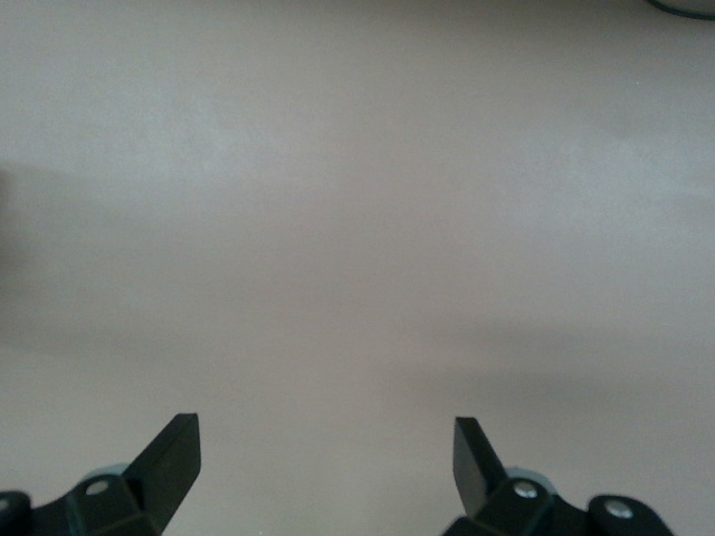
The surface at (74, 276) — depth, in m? 0.590 m
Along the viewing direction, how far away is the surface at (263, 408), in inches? 24.2 in
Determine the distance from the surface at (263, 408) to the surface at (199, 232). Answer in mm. 261 mm
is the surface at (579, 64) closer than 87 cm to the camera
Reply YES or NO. YES
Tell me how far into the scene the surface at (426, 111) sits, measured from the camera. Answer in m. 0.564 m
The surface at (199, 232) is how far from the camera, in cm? 58.3 cm
